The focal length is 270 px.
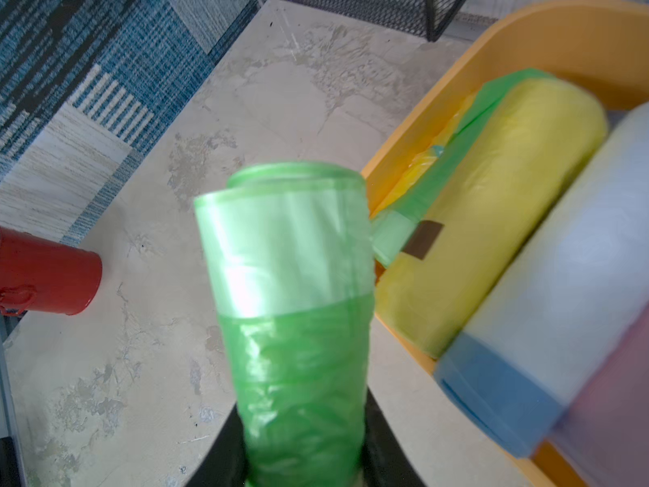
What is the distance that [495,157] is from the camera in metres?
0.138

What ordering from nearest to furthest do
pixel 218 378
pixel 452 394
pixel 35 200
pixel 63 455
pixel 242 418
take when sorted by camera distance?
pixel 242 418
pixel 452 394
pixel 218 378
pixel 63 455
pixel 35 200

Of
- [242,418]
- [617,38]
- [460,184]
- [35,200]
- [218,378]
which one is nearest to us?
[242,418]

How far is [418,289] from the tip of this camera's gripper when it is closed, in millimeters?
71

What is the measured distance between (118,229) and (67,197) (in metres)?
0.134

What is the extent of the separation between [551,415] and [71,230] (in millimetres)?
660

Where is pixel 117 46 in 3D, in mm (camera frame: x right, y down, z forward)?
(-314, -279, 390)

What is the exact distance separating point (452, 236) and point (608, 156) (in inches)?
2.69

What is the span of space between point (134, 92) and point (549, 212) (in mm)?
566

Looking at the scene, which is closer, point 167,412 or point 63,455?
point 167,412

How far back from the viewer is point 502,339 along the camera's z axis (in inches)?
4.62

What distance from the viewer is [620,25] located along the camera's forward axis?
19.0cm

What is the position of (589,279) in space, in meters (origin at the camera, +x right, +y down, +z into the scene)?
(0.100, 0.013, 0.112)

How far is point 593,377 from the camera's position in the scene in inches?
4.31

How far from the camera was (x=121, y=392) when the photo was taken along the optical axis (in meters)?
0.314

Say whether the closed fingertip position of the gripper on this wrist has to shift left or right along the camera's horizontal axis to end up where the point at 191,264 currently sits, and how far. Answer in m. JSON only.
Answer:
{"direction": "left", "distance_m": 0.164}

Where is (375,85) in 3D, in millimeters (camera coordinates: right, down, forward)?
(60, -177, 333)

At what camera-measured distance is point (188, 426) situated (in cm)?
27.5

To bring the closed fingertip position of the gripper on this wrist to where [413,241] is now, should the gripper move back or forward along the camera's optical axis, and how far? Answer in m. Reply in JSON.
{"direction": "forward", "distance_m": 0.053}

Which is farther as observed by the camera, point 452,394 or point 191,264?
point 191,264

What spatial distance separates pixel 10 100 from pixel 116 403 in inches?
15.78

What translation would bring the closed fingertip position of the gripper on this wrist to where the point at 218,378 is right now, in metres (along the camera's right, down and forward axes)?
(-0.106, 0.082, 0.185)

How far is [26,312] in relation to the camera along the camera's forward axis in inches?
16.50

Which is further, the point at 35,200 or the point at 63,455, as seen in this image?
the point at 35,200

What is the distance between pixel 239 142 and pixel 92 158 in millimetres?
283

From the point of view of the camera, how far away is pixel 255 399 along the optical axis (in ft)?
0.223

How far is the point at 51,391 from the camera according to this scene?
1.152 ft
